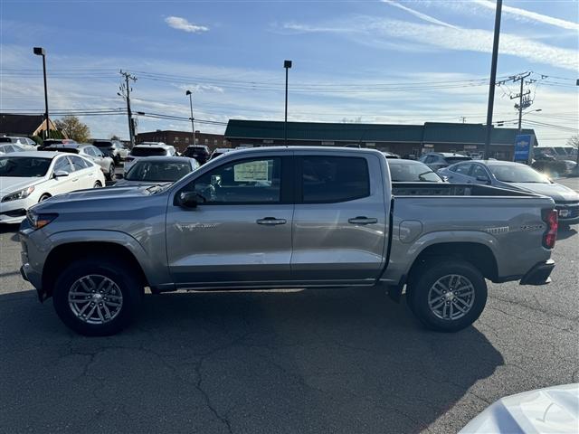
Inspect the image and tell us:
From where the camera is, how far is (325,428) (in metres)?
2.74

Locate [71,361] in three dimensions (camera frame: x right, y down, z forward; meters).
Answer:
(-1.94, 1.28, 3.56)

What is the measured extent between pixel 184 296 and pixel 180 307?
37 centimetres

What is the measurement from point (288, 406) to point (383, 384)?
85cm

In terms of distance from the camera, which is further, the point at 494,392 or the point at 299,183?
the point at 299,183

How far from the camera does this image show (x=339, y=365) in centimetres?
357

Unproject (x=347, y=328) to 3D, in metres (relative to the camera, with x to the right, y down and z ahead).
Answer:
(0.63, 1.22, 4.35)

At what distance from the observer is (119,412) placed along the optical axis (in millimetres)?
2869

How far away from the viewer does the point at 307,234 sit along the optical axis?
4012 millimetres

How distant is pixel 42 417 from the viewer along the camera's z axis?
280 centimetres

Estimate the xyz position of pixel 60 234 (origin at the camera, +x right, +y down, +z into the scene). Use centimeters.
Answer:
(-220, 17, 383)

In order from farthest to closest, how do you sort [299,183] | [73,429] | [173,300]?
[173,300]
[299,183]
[73,429]

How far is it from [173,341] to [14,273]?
11.4ft

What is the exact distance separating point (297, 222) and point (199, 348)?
153 centimetres

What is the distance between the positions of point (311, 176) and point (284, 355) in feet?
5.83

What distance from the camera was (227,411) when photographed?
2906 millimetres

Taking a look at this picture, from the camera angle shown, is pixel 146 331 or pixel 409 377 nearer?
pixel 409 377

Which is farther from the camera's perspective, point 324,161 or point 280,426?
point 324,161

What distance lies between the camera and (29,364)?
3.47 m

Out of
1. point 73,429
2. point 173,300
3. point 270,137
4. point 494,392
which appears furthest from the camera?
point 270,137

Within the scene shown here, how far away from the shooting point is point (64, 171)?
9867mm

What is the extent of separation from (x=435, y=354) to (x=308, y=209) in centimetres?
184

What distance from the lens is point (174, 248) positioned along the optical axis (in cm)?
393
